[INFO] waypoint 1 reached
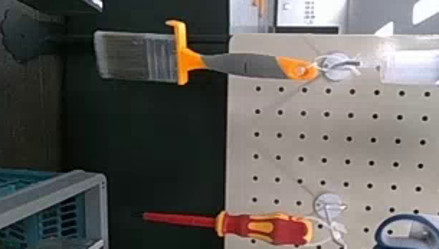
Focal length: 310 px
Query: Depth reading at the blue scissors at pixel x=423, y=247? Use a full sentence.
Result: From the viewpoint of this photo, the blue scissors at pixel x=423, y=247 are 27.7 cm away.
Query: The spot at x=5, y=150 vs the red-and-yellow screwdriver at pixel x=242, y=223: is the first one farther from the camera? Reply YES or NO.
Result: YES.
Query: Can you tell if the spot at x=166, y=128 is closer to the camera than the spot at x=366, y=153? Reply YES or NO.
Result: NO.
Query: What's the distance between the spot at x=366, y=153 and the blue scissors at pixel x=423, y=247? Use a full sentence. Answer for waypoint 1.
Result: The spot at x=366, y=153 and the blue scissors at pixel x=423, y=247 are 12.4 cm apart.
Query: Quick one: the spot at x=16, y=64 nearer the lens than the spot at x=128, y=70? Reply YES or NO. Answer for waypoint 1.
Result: NO.
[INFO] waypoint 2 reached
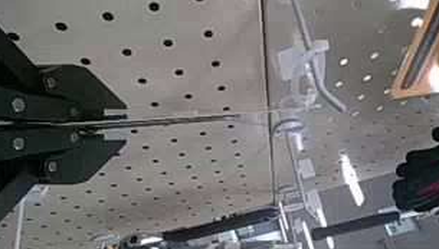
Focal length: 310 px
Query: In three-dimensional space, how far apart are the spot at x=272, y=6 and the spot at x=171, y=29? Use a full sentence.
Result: The Euclidean distance from the spot at x=272, y=6 to the spot at x=171, y=29 measures 7.1 cm.
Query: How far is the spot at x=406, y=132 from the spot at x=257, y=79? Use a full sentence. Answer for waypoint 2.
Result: Measured point to point, the spot at x=406, y=132 and the spot at x=257, y=79 are 25.9 cm apart.
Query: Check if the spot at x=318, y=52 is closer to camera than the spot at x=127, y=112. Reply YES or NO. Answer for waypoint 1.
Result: YES.
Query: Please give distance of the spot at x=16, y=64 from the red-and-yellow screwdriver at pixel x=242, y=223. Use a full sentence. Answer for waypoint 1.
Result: From the spot at x=16, y=64 to the red-and-yellow screwdriver at pixel x=242, y=223 it is 34.1 cm.
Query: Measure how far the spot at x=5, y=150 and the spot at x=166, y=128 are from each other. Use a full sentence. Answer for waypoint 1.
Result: Going straight from the spot at x=5, y=150 to the spot at x=166, y=128 covers 19.0 cm.
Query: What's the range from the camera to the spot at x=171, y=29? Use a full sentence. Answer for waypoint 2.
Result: The image puts the spot at x=171, y=29 at a depth of 21.7 cm.
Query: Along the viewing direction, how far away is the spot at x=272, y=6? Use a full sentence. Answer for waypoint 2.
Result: The scene depth at the spot at x=272, y=6 is 21.3 cm.
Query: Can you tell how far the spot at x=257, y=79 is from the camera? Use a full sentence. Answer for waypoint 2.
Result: From the lens, the spot at x=257, y=79 is about 26.9 cm away.
